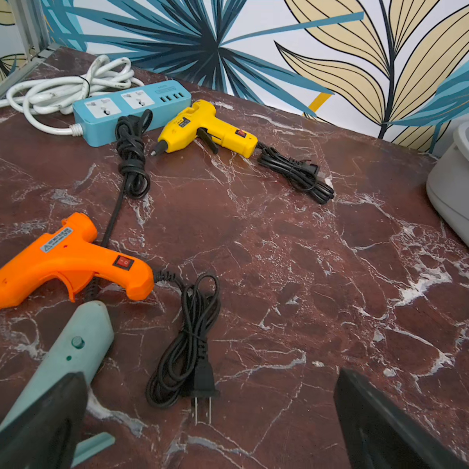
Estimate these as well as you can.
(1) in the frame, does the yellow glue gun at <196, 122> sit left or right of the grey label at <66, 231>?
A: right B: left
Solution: A
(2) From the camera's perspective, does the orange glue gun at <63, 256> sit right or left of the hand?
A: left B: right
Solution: A
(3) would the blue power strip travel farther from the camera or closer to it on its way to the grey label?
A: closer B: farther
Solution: A
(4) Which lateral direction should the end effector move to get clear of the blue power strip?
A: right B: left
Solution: A
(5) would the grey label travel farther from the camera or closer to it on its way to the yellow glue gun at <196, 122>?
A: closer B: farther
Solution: B
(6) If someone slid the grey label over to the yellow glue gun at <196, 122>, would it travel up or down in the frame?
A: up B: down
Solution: A
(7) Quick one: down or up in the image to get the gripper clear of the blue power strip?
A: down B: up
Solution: A
